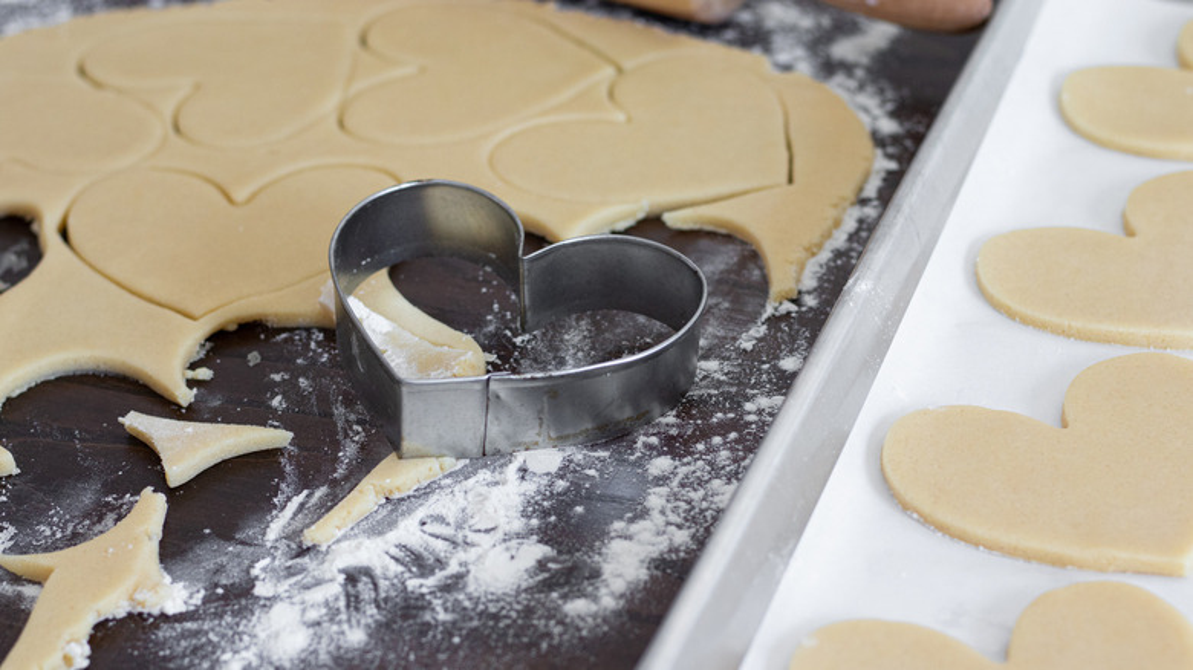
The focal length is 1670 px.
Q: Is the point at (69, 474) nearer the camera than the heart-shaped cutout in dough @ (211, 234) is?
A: Yes
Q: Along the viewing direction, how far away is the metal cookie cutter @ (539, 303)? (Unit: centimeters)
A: 35.5
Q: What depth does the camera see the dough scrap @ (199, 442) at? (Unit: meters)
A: 0.326
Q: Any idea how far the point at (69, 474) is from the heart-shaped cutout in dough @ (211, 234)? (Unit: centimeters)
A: 7.5
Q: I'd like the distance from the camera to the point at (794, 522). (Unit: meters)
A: 0.299
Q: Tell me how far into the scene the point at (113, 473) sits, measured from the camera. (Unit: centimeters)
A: 32.6
